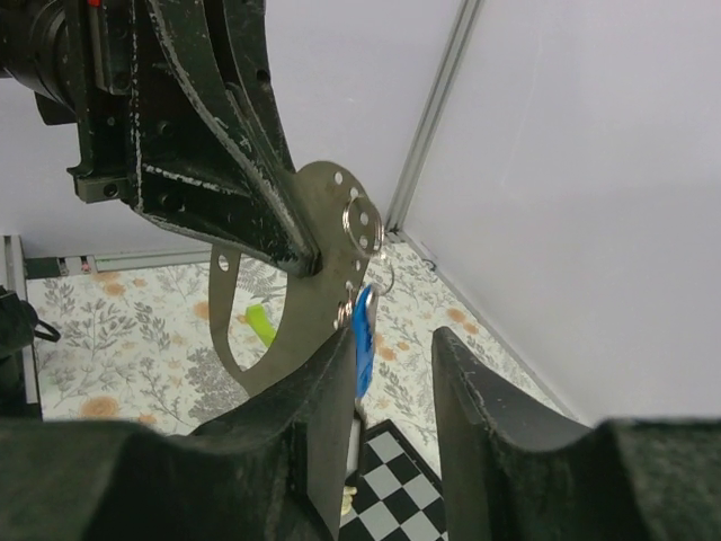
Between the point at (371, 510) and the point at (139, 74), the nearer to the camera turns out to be the point at (139, 74).
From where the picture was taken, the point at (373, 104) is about 0.95 m away.
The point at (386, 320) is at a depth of 0.87 m.
